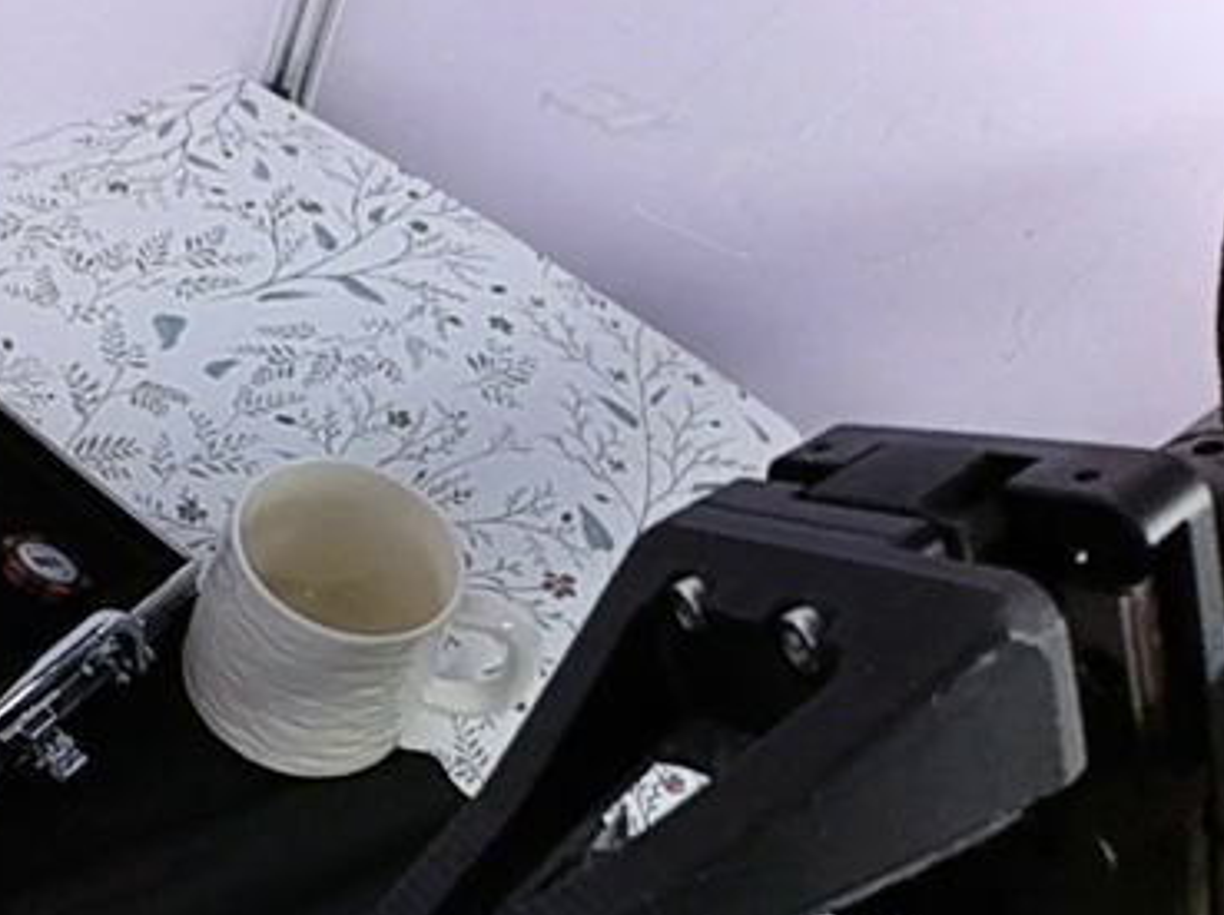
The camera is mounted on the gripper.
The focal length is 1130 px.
The true width of the cream mug @ (303, 555) is 5 inches.
Measured from the camera, the cream mug @ (303, 555) is 17 inches away.
